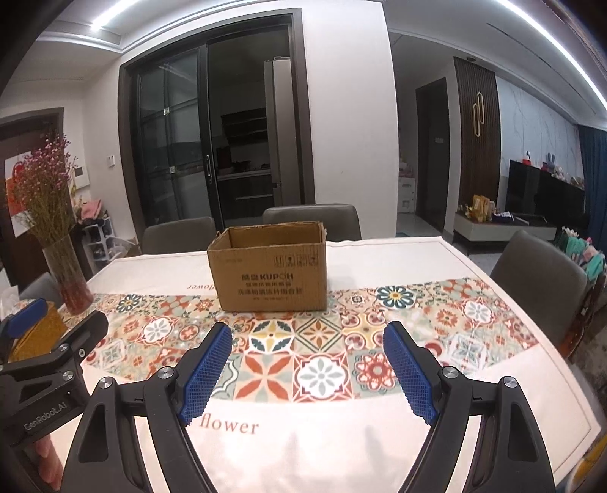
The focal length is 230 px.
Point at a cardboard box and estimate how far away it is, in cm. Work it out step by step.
Pixel: (268, 267)
Edges: (210, 269), (326, 265)
Size in pixels = √((326 − 210)² + (269 − 265)²) = 116 px
Real size ≈ 22.9 cm
Depth = focal length × real size / size in pixels = 230 × 22.9 / 116 = 45.4 cm
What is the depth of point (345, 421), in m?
0.263
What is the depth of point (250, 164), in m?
3.514
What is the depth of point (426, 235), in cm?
271.5
